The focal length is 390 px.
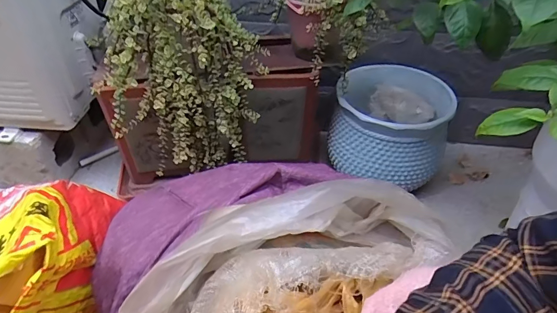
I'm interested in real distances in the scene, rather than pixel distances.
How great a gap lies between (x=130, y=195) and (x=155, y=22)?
1.783 ft

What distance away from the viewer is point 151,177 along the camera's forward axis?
1074mm

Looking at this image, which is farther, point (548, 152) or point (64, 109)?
point (64, 109)

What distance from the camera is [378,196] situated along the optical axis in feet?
1.747

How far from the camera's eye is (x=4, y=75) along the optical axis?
877 millimetres

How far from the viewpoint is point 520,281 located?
0.288m

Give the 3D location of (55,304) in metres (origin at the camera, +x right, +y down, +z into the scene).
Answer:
(-0.336, 0.224, 0.591)

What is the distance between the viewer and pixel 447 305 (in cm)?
26.9

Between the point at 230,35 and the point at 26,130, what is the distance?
2.035 feet

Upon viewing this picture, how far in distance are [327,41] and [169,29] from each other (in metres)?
0.334

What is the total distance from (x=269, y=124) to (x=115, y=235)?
1.650ft

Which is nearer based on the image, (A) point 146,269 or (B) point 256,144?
(A) point 146,269

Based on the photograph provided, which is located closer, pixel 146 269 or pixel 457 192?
pixel 146 269

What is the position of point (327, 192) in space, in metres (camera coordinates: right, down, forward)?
(0.059, 0.044, 0.474)

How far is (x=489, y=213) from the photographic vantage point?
1112 mm

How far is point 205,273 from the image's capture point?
514 millimetres

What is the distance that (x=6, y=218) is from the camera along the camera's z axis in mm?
588

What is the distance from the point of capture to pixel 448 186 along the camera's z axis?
1.161 meters

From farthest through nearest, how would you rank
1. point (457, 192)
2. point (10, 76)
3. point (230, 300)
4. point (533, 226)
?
point (457, 192), point (10, 76), point (230, 300), point (533, 226)

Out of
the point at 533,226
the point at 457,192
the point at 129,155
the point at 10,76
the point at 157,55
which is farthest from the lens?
the point at 457,192

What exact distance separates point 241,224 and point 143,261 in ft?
0.671

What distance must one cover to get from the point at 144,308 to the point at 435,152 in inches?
32.86

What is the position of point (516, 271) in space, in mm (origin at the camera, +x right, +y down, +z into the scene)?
(177, 86, 292)
